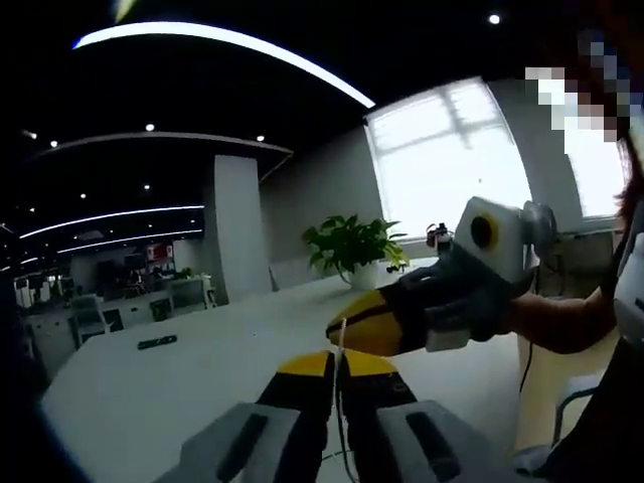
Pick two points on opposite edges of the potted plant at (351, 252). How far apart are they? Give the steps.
Real span: about 41.0 cm
Opposite edges: (314, 252), (404, 252)
Span in pixels = 404 - 314 = 90 px
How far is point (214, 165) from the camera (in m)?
2.546
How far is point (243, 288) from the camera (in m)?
2.776
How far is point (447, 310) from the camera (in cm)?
13.3
